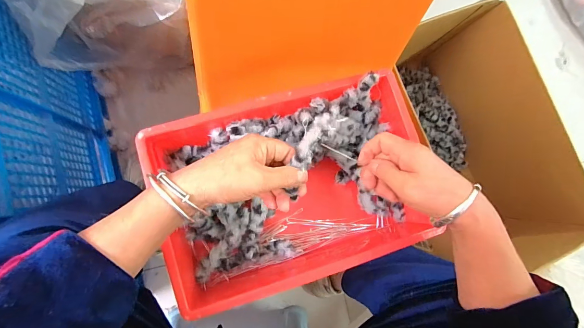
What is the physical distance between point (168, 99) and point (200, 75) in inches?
16.21

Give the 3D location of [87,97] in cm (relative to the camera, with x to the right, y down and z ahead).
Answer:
(-46.9, -15.4, 69.8)

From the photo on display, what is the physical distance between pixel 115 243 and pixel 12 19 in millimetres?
472

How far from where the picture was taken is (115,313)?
286 millimetres

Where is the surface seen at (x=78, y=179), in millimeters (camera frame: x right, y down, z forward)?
(-413, 31, 585)

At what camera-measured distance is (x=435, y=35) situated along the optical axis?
0.724 meters

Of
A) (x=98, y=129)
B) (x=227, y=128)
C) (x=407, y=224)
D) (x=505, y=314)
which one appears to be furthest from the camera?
(x=98, y=129)

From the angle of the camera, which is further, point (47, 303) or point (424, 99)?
point (424, 99)

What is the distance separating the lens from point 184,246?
1.389 feet

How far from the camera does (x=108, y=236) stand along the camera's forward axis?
0.875 feet

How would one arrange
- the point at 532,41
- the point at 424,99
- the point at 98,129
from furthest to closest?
the point at 532,41, the point at 424,99, the point at 98,129

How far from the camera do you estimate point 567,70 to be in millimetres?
966

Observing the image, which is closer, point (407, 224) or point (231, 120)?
point (231, 120)

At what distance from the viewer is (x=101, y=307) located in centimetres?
26.6

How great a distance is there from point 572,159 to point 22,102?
1.005 m

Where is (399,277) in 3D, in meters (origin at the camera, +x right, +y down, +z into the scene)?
(0.179, 0.190, 0.516)

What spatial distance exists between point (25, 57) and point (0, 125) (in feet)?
0.523

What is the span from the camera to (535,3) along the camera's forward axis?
0.944 metres

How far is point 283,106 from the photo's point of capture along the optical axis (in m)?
0.455

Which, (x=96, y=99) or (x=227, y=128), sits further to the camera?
(x=96, y=99)

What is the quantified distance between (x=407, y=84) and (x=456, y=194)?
628mm

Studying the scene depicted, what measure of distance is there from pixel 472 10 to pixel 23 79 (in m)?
0.829

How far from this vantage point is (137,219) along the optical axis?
27.4 centimetres
